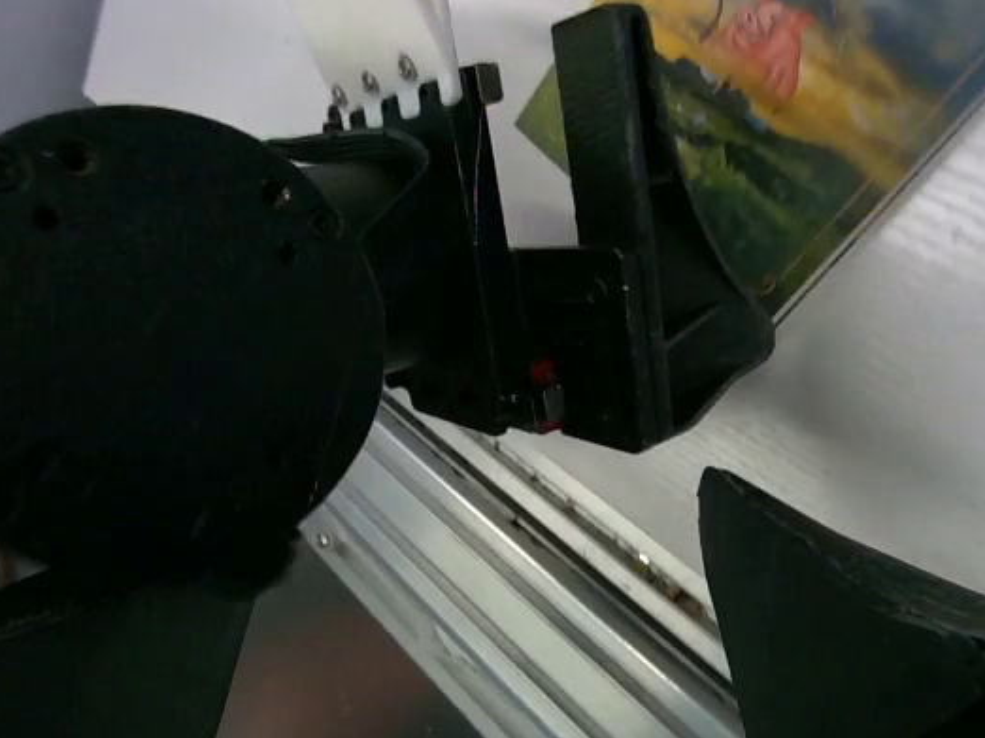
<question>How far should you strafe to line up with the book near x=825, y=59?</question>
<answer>right: 11 centimetres</answer>
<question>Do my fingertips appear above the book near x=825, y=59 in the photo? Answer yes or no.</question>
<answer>no</answer>
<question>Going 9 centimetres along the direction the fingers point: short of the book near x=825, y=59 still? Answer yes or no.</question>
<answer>yes</answer>
